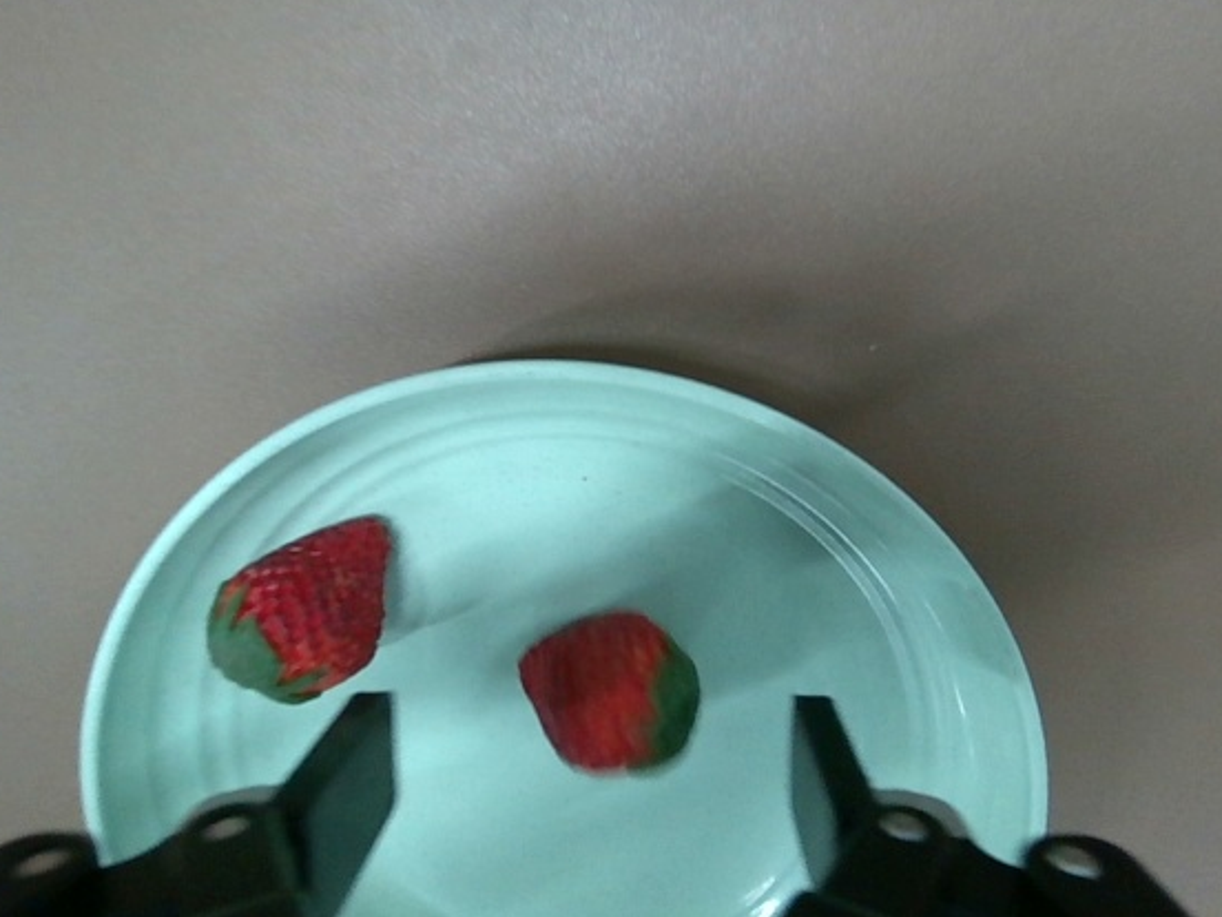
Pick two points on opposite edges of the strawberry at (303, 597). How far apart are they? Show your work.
Real size ≈ 2.8 cm
Edge pixels: (279, 550), (344, 679)
Size in pixels = sqrt((344 - 279)^2 + (679 - 550)^2) = 144 px
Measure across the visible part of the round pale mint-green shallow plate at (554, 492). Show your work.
Real size ≈ 17.5 cm
Edge pixels: (102, 643), (1015, 643)
Size in pixels = 1015 - 102 = 913 px
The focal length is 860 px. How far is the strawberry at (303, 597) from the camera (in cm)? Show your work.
Depth = focal length * real size / size in pixels = 860 * 2.8 / 144 = 16.7 cm
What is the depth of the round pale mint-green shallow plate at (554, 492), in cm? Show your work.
Depth = focal length * real size / size in pixels = 860 * 17.5 / 913 = 16.5 cm
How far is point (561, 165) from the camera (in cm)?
16.8
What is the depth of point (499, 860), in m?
0.205
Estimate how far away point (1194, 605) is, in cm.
18.8
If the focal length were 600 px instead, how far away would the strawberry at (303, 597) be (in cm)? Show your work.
Depth = focal length * real size / size in pixels = 600 * 2.8 / 144 = 11.7 cm
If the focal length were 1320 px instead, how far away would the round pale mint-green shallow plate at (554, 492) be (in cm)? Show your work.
Depth = focal length * real size / size in pixels = 1320 * 17.5 / 913 = 25.3 cm
